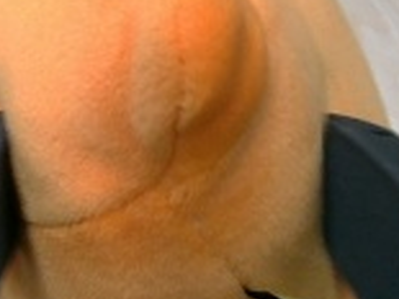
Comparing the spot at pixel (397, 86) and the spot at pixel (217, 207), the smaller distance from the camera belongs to the spot at pixel (217, 207).
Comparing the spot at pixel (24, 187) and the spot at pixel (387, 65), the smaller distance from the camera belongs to the spot at pixel (24, 187).
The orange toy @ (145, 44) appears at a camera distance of 7.6 centimetres.
